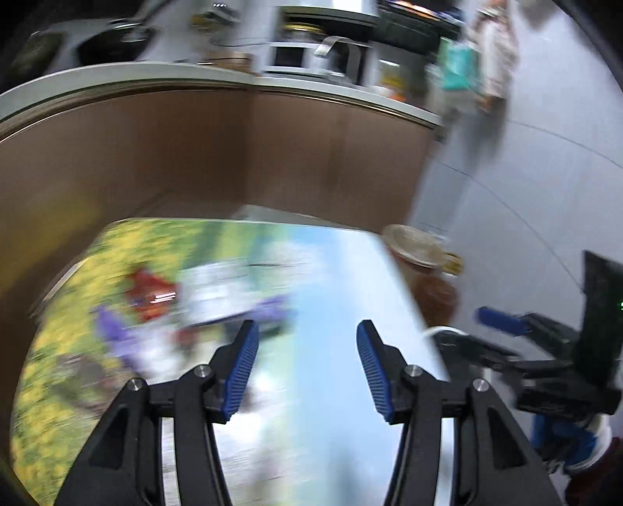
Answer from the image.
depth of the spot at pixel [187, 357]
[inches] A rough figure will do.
8

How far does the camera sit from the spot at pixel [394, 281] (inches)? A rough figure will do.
15

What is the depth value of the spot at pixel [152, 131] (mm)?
448

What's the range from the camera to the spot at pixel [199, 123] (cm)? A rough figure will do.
64

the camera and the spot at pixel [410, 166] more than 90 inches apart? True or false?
False

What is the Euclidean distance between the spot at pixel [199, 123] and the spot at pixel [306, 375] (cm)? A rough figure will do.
79

